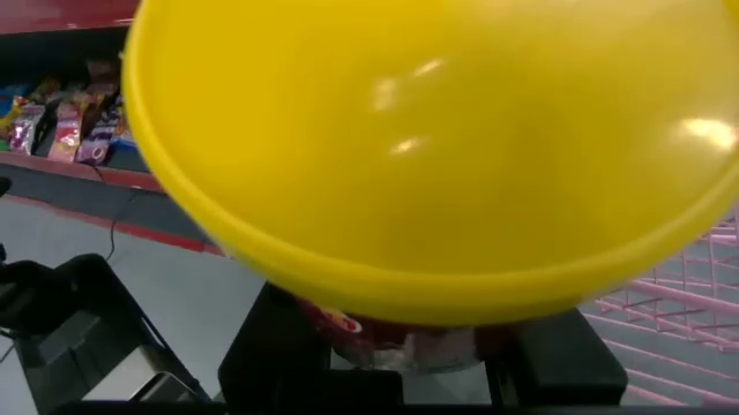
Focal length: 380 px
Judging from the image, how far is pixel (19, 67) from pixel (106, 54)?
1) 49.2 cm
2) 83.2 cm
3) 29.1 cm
1
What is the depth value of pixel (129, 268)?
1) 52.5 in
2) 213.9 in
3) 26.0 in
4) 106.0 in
1
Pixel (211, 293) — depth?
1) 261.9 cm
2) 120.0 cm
2
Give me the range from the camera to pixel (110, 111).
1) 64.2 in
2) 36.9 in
2
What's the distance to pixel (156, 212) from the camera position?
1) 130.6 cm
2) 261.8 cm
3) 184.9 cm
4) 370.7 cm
1
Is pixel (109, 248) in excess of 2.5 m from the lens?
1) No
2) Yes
1
